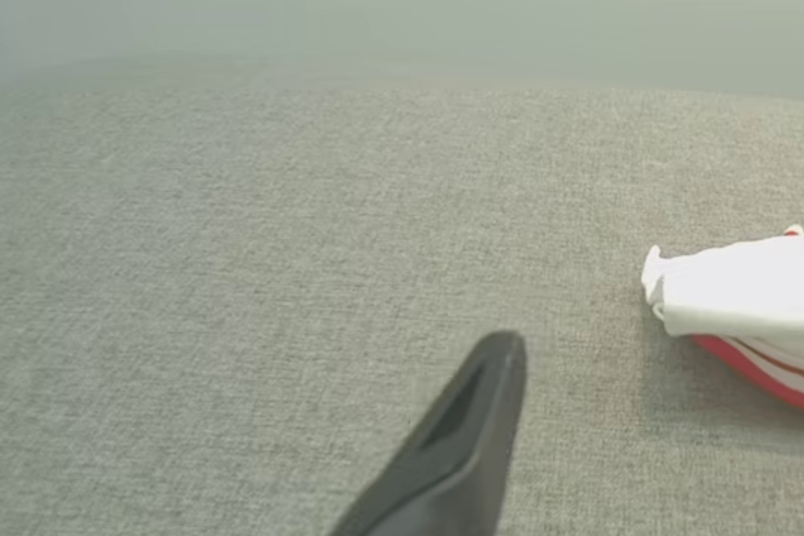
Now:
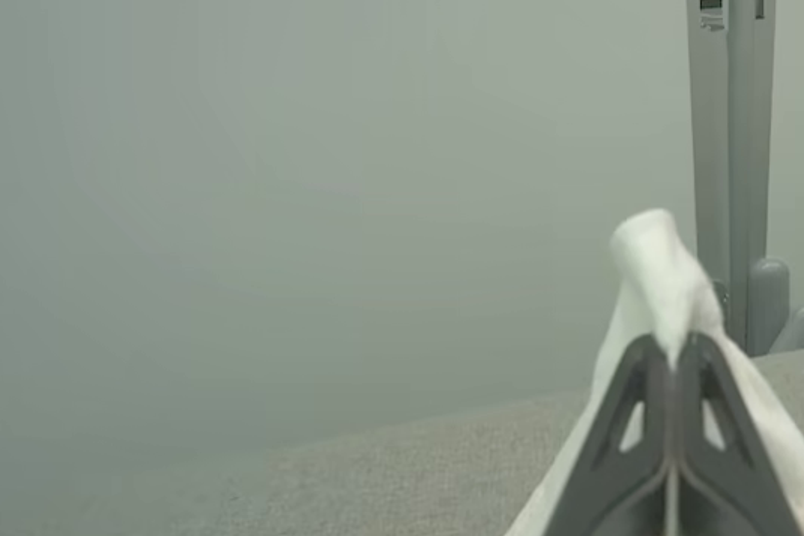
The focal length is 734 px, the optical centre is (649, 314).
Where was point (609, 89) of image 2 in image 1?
out of view
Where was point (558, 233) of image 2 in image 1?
[750, 18]
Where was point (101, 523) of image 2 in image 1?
[401, 66]
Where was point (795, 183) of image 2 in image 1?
out of view
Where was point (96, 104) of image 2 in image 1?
out of view
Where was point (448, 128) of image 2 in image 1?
out of view
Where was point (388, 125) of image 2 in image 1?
out of view
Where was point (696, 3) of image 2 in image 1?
out of view
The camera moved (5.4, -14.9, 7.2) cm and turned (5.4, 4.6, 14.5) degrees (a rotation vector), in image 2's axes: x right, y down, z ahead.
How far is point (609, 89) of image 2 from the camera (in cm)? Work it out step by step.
Same point in image 1: out of view, so can't triangulate
Estimated depth: about 58.1 cm
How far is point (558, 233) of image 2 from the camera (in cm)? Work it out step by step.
Same point in image 1: (750, 18)
Lens distortion: small
Corrected for the turn = (750, 18) rotated by (-5.4, -4.6, -14.5) degrees = (623, 88)
Shift in y = 88 - 233 = -145 px
Pixels from centre = 88 - 314 = -226 px
Depth = (focal length * move down - pixels from centre * move ahead) / shift = (734 * (-14.9) - (-226) * 7.2) / (-145) = (-10936.6 - (-1627.2)) / (-145) = -9309.4 / (-145) = 64.2 cm
